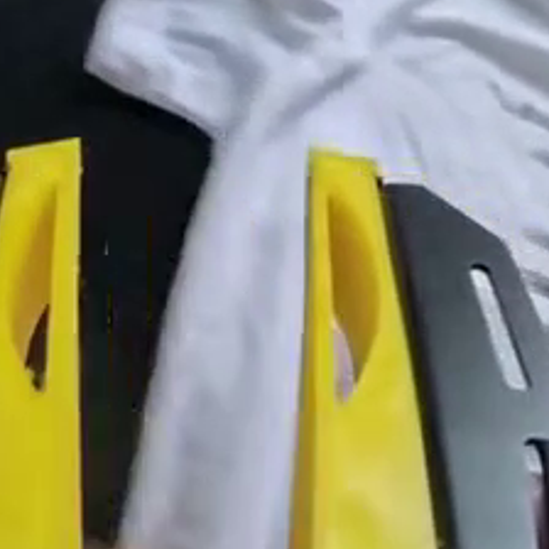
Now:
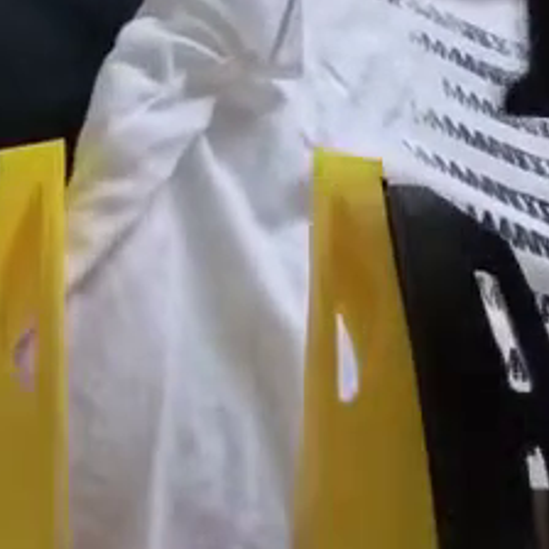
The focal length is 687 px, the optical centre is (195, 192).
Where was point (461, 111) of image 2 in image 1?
out of view
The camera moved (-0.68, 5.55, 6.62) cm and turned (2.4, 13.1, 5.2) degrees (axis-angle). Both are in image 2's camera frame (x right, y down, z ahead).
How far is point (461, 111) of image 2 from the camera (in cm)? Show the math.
In image 1: out of view, so can't triangulate
Depth by eye ≈ 30.0 cm
